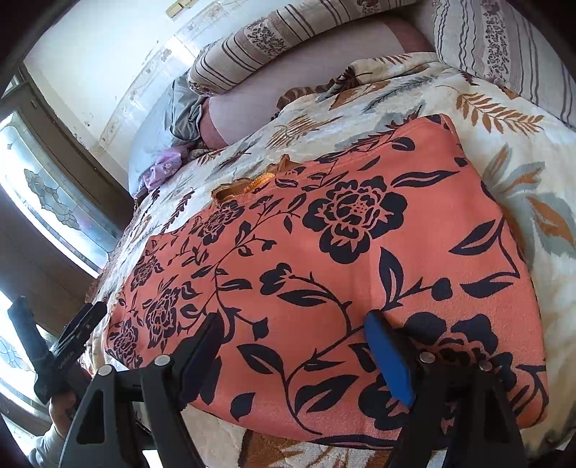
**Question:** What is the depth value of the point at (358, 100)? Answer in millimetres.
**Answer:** Its depth is about 349 millimetres.

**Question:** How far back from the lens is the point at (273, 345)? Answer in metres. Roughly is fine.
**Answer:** That's 0.11 metres.

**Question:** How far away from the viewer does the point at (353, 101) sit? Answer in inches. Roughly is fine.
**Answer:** Roughly 14 inches from the viewpoint.

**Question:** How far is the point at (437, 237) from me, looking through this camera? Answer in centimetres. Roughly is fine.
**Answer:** 10 centimetres from the camera.

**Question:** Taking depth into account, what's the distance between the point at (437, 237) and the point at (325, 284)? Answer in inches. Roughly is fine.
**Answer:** Somewhere around 3 inches.

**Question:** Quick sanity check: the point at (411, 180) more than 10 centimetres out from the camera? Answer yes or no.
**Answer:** yes

